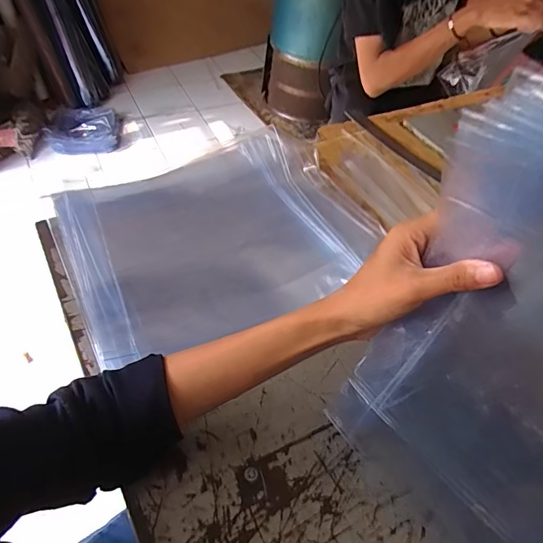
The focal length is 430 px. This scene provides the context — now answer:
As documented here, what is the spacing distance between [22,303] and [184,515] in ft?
6.445

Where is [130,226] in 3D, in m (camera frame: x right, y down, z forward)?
(-0.171, -0.052, 0.523)

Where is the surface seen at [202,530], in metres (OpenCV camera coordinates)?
(-0.055, 0.205, 0.324)

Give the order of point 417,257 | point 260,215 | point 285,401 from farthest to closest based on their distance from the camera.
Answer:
point 260,215, point 285,401, point 417,257

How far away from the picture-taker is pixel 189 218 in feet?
1.802

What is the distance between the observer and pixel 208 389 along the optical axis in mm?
315

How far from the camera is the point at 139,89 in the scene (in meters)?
2.409

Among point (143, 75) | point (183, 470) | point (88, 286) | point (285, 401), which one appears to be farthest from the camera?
point (143, 75)

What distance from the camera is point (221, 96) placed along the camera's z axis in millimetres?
2537

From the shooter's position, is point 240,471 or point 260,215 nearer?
point 240,471

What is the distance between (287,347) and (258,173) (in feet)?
1.108

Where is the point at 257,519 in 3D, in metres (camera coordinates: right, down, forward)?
(-0.011, 0.201, 0.332)

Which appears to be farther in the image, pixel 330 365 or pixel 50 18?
pixel 50 18

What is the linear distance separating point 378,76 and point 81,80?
73.62 inches

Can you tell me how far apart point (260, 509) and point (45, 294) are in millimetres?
1996

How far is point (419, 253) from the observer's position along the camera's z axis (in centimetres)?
28.1

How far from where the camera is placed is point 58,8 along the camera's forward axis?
2057 millimetres

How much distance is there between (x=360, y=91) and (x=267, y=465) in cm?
102.1

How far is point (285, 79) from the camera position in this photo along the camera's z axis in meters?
2.354

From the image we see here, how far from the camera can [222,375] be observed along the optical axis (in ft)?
1.022

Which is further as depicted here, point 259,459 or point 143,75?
point 143,75

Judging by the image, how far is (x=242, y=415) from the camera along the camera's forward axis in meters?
0.392

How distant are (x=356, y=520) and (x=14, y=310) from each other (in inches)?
80.19
